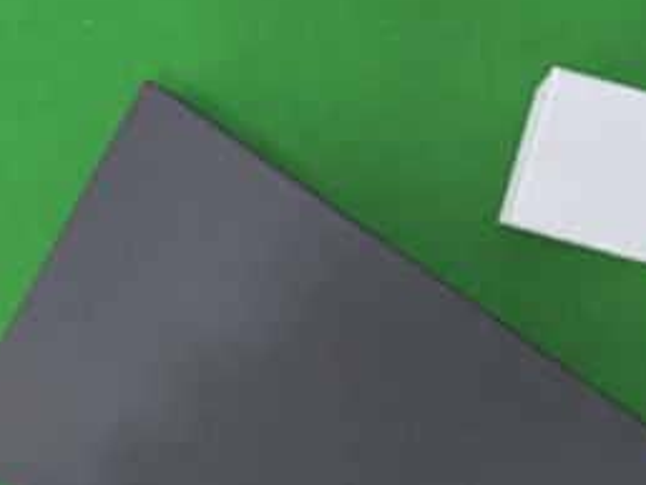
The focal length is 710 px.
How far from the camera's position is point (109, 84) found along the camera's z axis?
20.4 centimetres

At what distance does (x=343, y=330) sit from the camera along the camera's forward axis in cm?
17.5

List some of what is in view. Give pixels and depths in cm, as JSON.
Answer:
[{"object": "block", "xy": [609, 167], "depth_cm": 15.7}]

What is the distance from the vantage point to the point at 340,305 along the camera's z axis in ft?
0.57

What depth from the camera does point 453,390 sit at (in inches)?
6.72

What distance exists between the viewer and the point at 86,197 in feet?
0.60

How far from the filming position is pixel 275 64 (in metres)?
0.20
